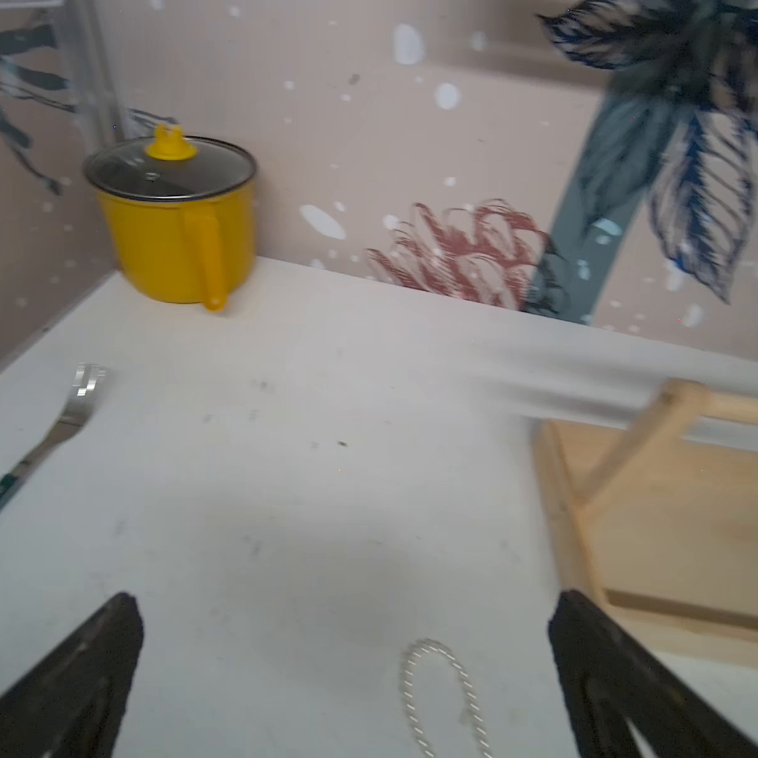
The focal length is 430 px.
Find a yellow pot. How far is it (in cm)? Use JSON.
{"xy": [172, 182], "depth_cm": 41.1}
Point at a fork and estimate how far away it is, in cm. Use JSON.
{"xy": [79, 406], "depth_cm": 37.1}
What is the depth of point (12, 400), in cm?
37.2
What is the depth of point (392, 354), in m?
0.463
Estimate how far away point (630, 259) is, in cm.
51.1
